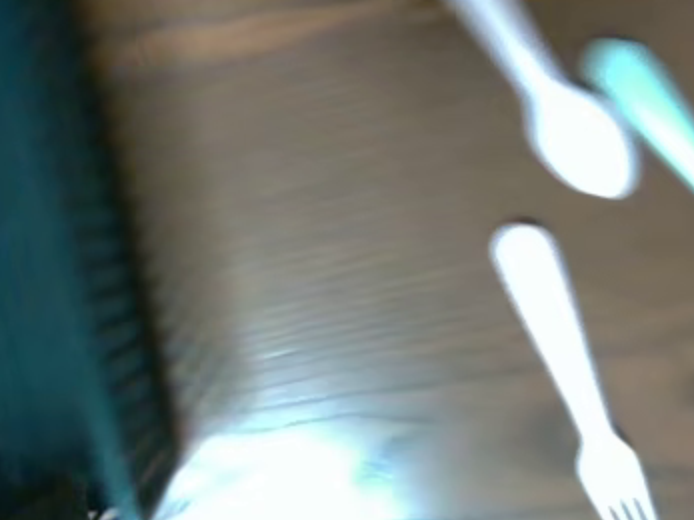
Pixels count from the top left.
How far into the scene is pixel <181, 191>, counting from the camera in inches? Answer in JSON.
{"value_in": 11.8}
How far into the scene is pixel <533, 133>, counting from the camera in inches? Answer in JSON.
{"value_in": 11.4}
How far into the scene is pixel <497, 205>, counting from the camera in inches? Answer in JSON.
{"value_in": 11.5}
